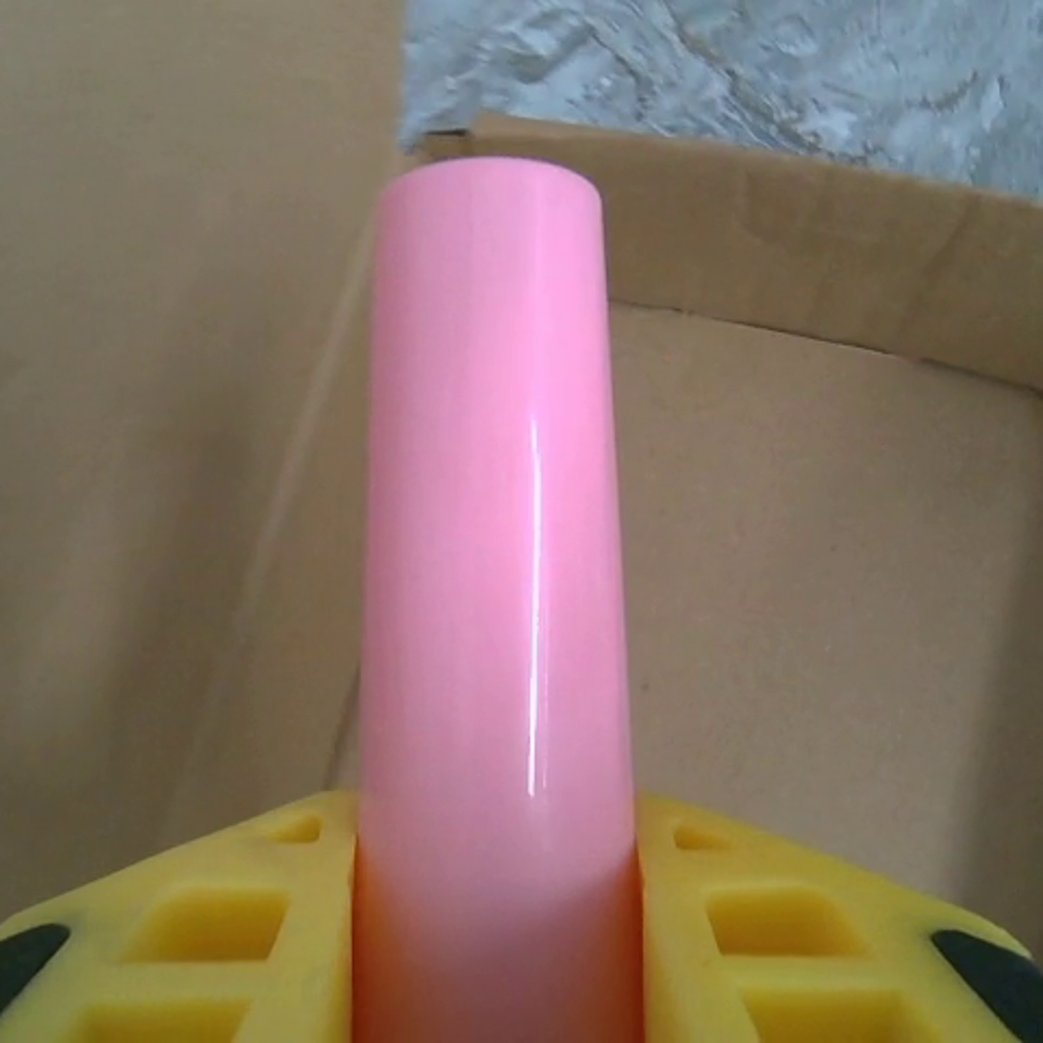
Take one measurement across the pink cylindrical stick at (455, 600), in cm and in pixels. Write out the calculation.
Physical size ≈ 2.3 cm
Edge pixels: (366, 600), (620, 600)
Size in the image = 620 - 366 = 254 px
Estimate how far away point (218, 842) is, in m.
0.08
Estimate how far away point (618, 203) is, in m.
0.18
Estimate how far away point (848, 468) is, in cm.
20.2
